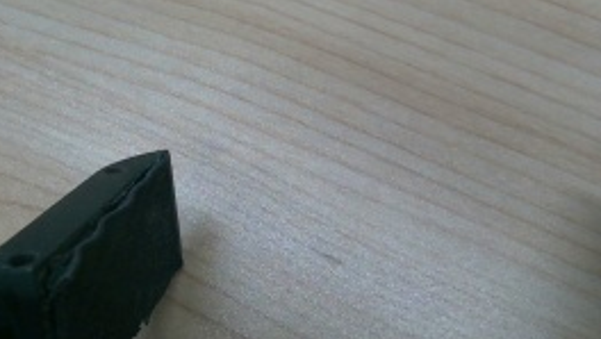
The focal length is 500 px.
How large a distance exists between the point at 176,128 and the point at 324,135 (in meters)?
0.03

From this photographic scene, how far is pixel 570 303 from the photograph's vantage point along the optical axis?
0.09 metres

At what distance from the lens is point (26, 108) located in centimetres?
11.8

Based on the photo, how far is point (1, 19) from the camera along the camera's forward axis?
0.13 m

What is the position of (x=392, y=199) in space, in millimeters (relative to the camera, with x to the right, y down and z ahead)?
(19, 6, 101)

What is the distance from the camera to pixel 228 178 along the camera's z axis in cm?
10.6

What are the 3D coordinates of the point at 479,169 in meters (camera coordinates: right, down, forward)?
(0.038, 0.000, 0.101)

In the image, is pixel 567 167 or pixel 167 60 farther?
pixel 167 60

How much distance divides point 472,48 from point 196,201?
72 millimetres

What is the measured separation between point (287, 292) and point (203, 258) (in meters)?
0.02

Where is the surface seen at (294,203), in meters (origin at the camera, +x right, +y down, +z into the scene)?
(-0.001, 0.007, 0.103)

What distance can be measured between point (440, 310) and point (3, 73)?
0.11 m

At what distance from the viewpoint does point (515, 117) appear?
0.10 metres

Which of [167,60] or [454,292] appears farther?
[167,60]

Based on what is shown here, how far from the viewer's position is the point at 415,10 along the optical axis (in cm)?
12.0

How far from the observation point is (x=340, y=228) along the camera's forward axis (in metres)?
0.10

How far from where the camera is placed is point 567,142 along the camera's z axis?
0.10m

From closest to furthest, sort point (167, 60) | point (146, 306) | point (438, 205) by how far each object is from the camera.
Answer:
point (146, 306) < point (438, 205) < point (167, 60)

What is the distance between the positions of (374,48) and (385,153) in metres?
0.03

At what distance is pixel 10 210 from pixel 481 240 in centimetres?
9.6

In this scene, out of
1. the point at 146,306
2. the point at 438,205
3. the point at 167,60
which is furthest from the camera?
the point at 167,60

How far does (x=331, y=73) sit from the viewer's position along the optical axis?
0.375 feet

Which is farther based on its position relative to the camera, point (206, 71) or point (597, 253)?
point (206, 71)
